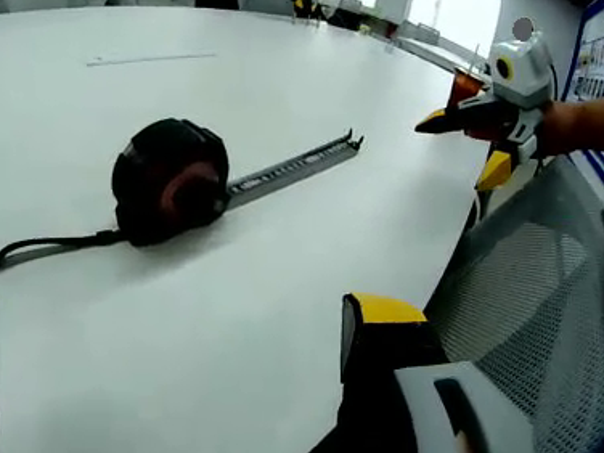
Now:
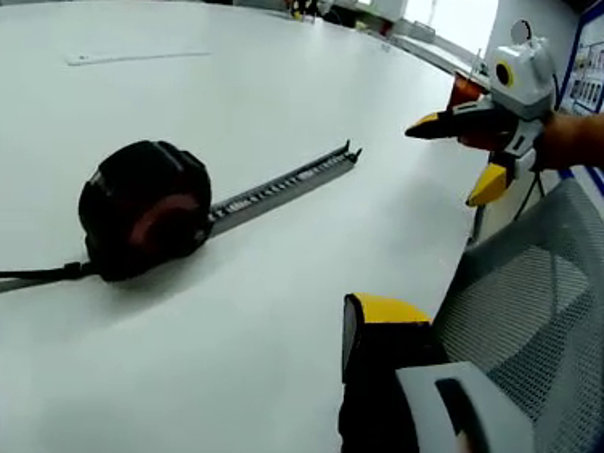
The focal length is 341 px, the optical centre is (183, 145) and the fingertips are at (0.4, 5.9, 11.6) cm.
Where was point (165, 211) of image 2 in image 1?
[190, 178]
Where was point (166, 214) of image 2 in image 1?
[190, 181]
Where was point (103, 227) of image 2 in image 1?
[135, 193]
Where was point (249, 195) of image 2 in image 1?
[261, 175]
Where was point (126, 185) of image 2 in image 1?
[155, 153]
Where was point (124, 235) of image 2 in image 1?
[155, 199]
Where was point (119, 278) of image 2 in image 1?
[146, 244]
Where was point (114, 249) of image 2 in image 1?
[144, 215]
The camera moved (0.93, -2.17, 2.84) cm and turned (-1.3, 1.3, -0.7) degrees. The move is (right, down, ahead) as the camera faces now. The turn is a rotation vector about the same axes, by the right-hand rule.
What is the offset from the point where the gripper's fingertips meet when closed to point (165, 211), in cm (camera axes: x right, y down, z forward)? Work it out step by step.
Same point in image 1: (190, 178)
Lens distortion: small
With the camera's turn undone = (190, 178) rotated by (1.3, -1.3, 0.7) degrees = (182, 170)
Parallax in y = 170 - 211 = -41 px
Pixels from centre = 170 - 145 = 25 px
Depth = (focal length * move down - pixels from centre * move ahead) / parallax = (341 * (-2.17) - 25 * 2.84) / (-41) = (-739.97 - 71) / (-41) = -810.97 / (-41) = 19.8 cm
Right of the camera = (x - centre x) * depth / focal length = (165 - 183) * 19.8 / 341 = -1.0 cm
Down from the camera = (y - centre y) * depth / focal length = (211 - 145) * 19.8 / 341 = 3.8 cm
From the fingertips = (right, down, depth) - fingertips = (-1.0, 3.8, 19.8) - (0.4, 5.9, 11.6) = (-1.4, -2.1, 8.2) cm
Would closing now pinch that exact spot? no
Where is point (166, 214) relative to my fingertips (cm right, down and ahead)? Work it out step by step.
Same point in image 1: (190, 181)
Lens distortion: small
With the camera's turn undone = (190, 181) rotated by (1.3, -1.3, 0.7) degrees = (182, 173)
Parallax in y = 173 - 214 = -41 px
Pixels from centre = 173 - 145 = 28 px
Depth = (focal length * move down - pixels from centre * move ahead) / parallax = (341 * (-2.17) - 28 * 2.84) / (-41) = (-739.97 - 79.52) / (-41) = -819.49 / (-41) = 20.0 cm
Right of the camera = (x - centre x) * depth / focal length = (166 - 183) * 20.0 / 341 = -1.0 cm
Down from the camera = (y - centre y) * depth / focal length = (214 - 145) * 20.0 / 341 = 4.0 cm
From the fingertips = (right, down, depth) - fingertips = (-1.0, 4.0, 20.0) - (0.4, 5.9, 11.6) = (-1.4, -1.9, 8.4) cm
Would closing now pinch that exact spot? no
